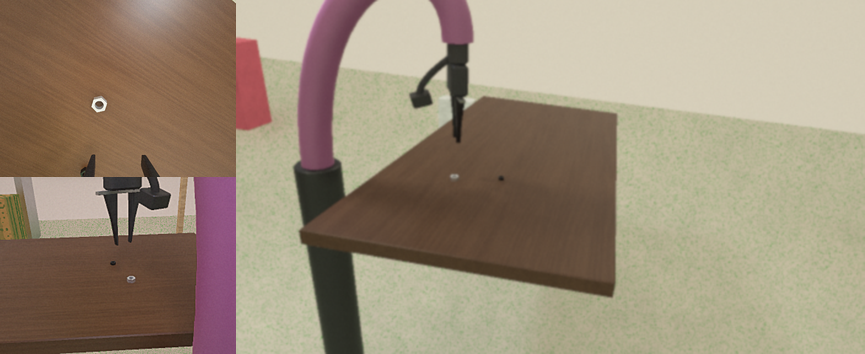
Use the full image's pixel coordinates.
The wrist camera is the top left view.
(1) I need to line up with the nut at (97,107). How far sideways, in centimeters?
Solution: 1.7 left
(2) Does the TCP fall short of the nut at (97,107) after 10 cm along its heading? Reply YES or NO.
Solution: NO
